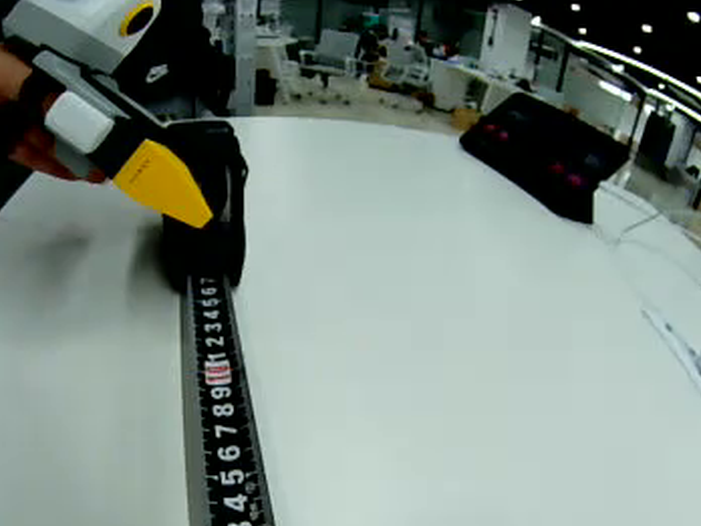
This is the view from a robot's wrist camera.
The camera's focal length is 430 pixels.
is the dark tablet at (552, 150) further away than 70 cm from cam no
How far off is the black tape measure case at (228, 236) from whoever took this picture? 22.7 cm
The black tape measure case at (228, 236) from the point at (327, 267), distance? 7.6 cm
